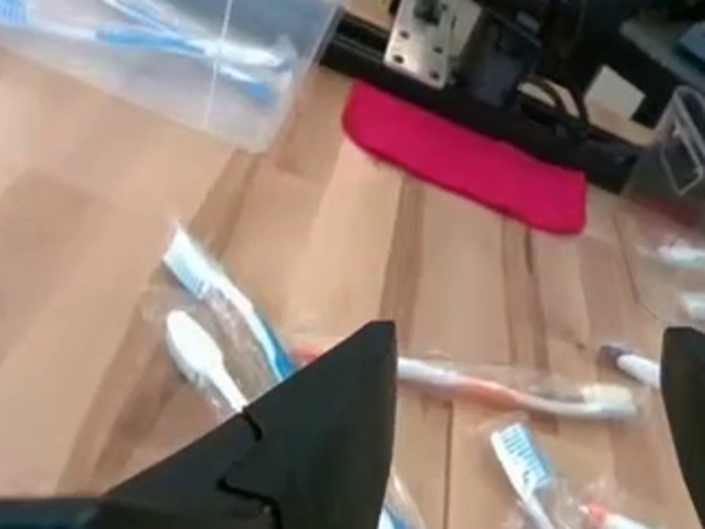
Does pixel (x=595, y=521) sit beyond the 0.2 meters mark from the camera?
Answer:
Yes.
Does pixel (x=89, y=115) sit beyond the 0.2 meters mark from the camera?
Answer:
Yes.
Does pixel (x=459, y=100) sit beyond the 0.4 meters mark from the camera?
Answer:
Yes.
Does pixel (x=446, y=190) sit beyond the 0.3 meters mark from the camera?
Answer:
Yes.
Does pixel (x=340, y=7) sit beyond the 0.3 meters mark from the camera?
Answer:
Yes.
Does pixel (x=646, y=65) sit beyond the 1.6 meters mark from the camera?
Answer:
No.
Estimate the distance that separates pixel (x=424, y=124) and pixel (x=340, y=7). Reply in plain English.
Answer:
They're about 0.168 meters apart.
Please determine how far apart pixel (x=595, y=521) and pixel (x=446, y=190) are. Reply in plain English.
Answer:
Roughly 0.236 meters in a straight line.
